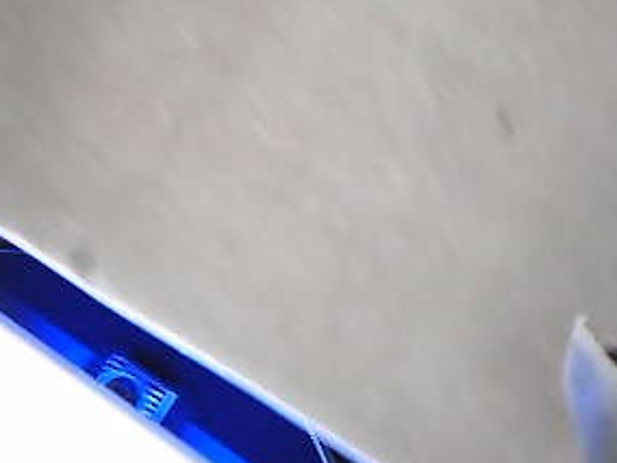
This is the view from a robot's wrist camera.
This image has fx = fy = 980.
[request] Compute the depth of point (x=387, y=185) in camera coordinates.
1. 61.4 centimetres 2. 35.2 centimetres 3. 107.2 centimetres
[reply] 2. 35.2 centimetres
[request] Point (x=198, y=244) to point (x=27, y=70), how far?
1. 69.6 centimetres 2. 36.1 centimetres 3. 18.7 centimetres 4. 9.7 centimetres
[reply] 4. 9.7 centimetres
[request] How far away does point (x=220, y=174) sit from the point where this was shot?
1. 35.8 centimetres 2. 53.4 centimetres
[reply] 1. 35.8 centimetres
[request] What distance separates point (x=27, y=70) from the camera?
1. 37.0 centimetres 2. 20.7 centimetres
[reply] 1. 37.0 centimetres
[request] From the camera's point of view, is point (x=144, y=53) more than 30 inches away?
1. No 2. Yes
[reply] 1. No
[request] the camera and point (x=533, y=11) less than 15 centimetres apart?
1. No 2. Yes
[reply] 1. No
